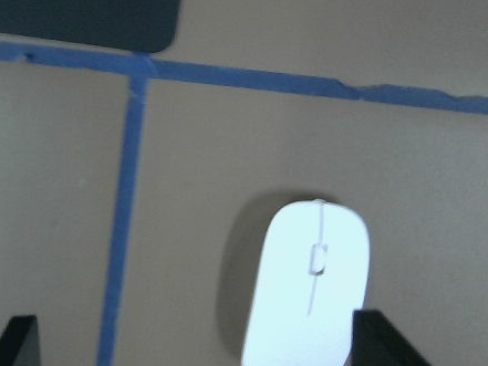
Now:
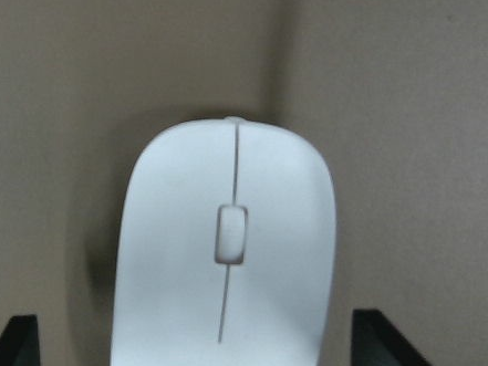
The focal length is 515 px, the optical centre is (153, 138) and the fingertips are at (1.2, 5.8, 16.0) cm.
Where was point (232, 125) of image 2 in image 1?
[319, 203]
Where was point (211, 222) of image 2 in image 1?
[308, 253]
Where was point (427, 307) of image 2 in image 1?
[415, 305]
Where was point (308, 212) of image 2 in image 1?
[357, 250]
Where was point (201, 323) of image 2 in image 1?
[298, 304]
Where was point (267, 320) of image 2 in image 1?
[333, 305]
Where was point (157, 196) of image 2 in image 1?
[281, 237]
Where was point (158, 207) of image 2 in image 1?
[282, 243]
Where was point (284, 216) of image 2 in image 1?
[345, 252]
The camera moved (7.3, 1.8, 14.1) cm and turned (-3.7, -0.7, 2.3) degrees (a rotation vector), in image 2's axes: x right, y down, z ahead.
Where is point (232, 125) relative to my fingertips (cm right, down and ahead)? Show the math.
Match in image 1: (319, 203)
Lens distortion: small
With the camera's turn undone = (319, 203) rotated by (3.7, 0.7, -2.3) degrees = (327, 163)
Disparity in x = 327 - 232 = 95 px
Pixels from centre = 327 - 153 = 174 px
Depth = (focal length · move right - pixels from centre · move ahead) / disparity = (515 · 7.3 - 174 · 14.1) / 95 = (3759.5 - 2453.4) / 95 = 1306.1 / 95 = 13.7 cm
Right of the camera = (x - centre x) · depth / focal length = (232 - 153) · 13.7 / 515 = 2.1 cm
Down from the camera = (y - centre y) · depth / focal length = (125 - 138) · 13.7 / 515 = -0.3 cm
From the fingertips = (right, down, depth) - fingertips = (2.1, -0.3, 13.7) - (1.2, 5.8, 16.0) = (0.9, -6.1, -2.3) cm
Between the fingers? no
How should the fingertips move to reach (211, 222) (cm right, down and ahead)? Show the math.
Match in image 1: (308, 253)
Lens distortion: small
With the camera's turn undone = (308, 253) rotated by (3.7, 0.7, -2.3) degrees = (317, 213)
Disparity in x = 317 - 211 = 106 px
Pixels from centre = 317 - 153 = 164 px
Depth = (focal length · move right - pixels from centre · move ahead) / disparity = (515 · 7.3 - 164 · 14.1) / 106 = (3759.5 - 2312.4) / 106 = 1447.1 / 106 = 13.7 cm
Right of the camera = (x - centre x) · depth / focal length = (211 - 153) · 13.7 / 515 = 1.5 cm
Down from the camera = (y - centre y) · depth / focal length = (222 - 138) · 13.7 / 515 = 2.2 cm
From the fingertips = (right, down, depth) - fingertips = (1.5, 2.2, 13.7) - (1.2, 5.8, 16.0) = (0.3, -3.6, -2.3) cm
Between the fingers? no
